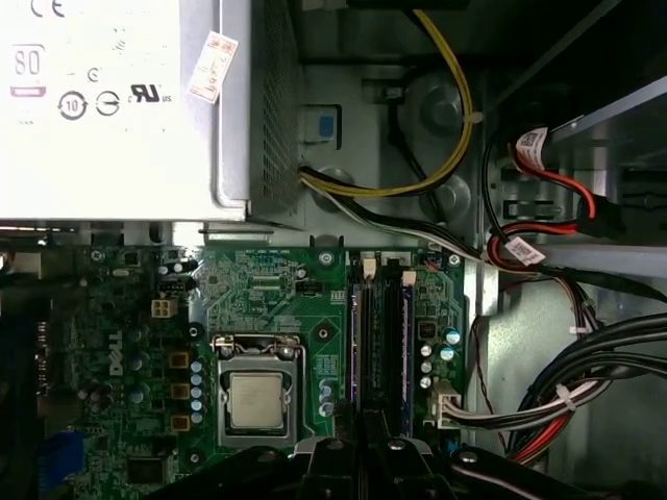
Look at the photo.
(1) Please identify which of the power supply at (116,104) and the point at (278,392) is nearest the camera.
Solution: power supply at (116,104)
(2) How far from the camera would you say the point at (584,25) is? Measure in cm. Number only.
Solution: 15.0
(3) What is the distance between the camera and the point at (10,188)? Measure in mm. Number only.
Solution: 94
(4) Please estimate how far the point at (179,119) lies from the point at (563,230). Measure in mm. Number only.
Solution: 155
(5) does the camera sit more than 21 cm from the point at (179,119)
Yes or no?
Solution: no
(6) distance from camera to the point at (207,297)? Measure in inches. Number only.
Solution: 9.3
